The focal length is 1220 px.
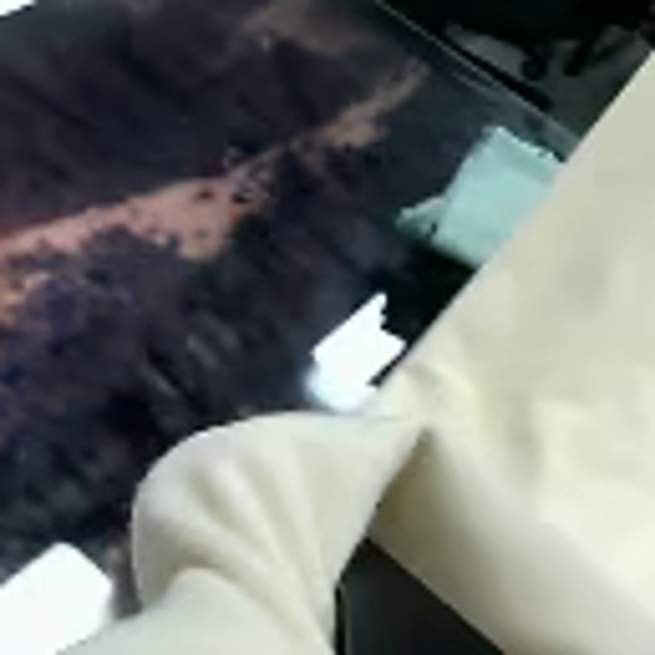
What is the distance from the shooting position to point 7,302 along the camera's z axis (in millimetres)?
829

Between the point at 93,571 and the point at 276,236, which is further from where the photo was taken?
the point at 276,236

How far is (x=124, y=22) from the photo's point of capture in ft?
3.52

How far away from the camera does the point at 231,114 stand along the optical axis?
41.20 inches

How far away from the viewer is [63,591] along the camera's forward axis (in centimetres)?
70.6

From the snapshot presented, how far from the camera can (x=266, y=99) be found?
1.08 metres

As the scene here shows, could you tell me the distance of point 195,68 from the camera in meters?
1.07

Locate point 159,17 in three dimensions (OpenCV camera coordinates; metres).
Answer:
(-0.149, -0.276, 1.097)

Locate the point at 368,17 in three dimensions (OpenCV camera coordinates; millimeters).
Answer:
(40, -307, 1224)

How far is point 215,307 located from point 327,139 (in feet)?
0.78

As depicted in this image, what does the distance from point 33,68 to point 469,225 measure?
0.37 meters

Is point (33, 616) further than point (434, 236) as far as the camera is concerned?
No

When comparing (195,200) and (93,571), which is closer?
(93,571)

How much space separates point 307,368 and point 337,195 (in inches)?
7.80

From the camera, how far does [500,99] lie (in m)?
1.22

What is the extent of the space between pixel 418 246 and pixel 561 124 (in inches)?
11.85

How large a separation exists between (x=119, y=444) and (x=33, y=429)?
0.183 ft

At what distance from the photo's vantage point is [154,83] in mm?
1035

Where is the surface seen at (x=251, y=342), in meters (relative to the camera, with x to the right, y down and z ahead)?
(-0.055, 0.011, 0.889)

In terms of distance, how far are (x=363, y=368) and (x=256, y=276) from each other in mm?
109

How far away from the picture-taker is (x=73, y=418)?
0.80 m
